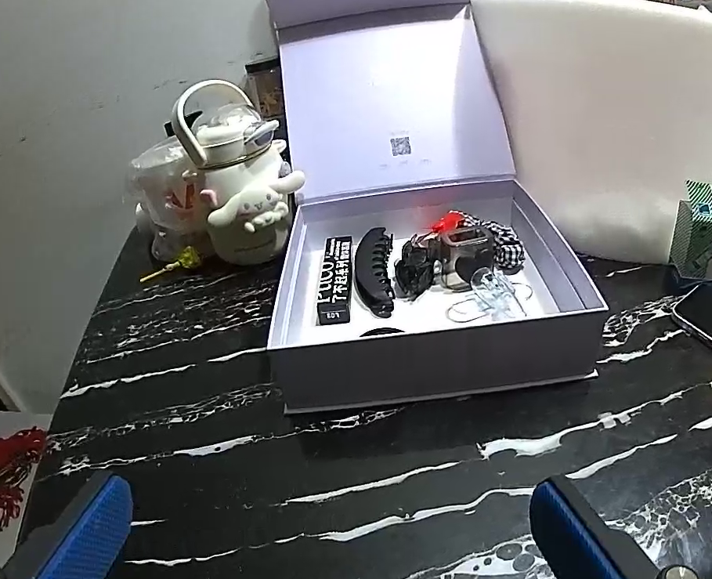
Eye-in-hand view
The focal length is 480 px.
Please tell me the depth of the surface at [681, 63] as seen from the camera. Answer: ~294 millimetres.
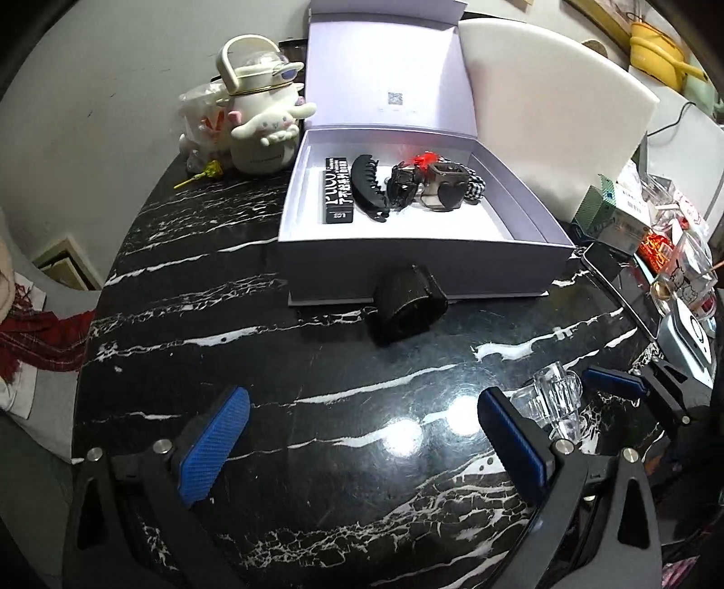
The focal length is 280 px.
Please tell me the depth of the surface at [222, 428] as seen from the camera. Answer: ~82 millimetres.
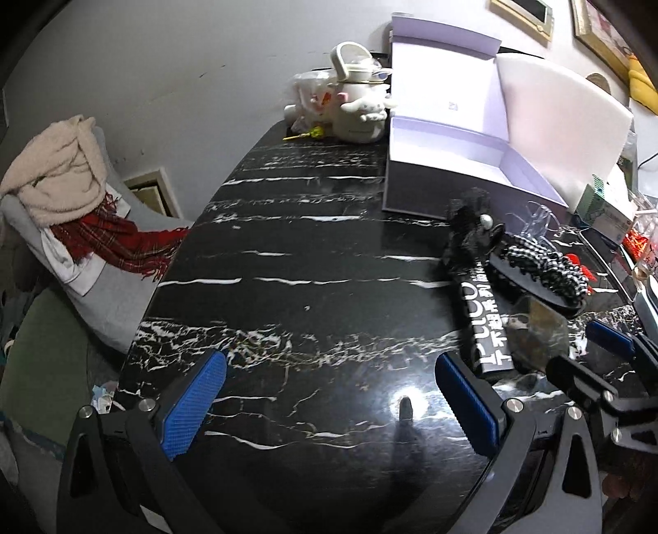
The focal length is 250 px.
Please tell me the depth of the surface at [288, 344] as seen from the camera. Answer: ~159 millimetres.
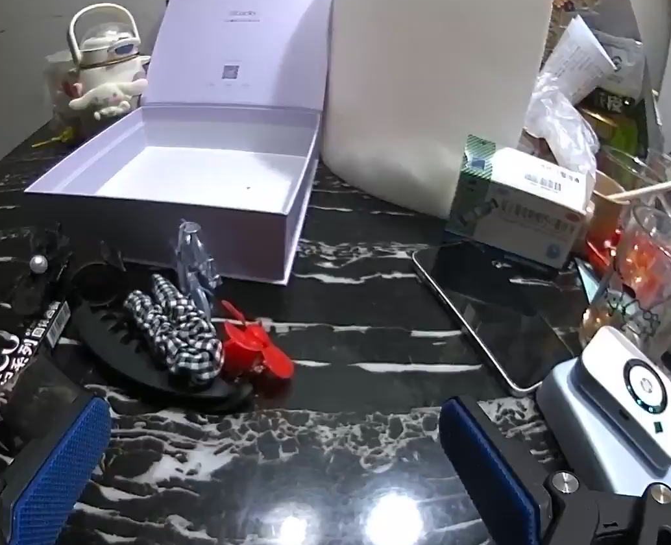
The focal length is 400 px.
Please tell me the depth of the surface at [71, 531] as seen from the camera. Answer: ~128 millimetres.
